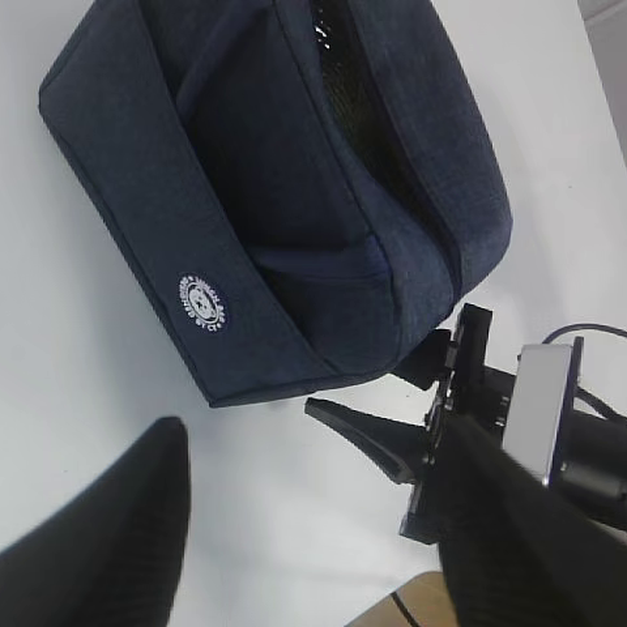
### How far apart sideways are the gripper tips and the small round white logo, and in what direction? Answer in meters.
For the small round white logo: 0.057m left.

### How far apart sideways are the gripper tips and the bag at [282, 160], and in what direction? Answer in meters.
For the bag: 0.012m left.

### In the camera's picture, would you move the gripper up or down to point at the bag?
Head up to aim at the bag.

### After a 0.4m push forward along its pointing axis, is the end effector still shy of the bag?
no

